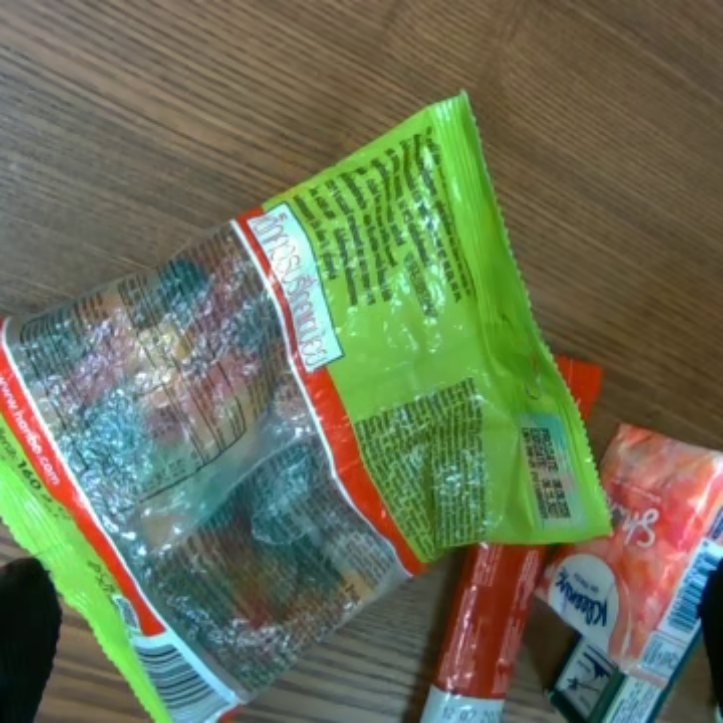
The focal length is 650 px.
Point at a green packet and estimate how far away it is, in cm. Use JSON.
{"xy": [276, 420], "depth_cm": 18.4}
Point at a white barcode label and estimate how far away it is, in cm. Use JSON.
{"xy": [677, 623], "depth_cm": 19.9}
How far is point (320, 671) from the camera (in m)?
0.223
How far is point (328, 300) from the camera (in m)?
0.180
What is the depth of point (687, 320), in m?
0.252
